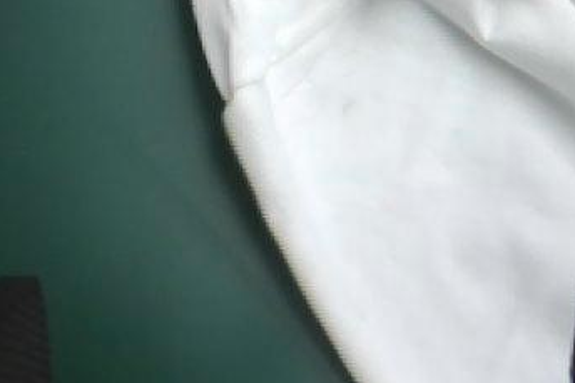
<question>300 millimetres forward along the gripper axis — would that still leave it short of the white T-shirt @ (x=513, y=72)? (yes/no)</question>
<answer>no</answer>
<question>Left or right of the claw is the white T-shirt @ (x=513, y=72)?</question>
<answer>Right!</answer>
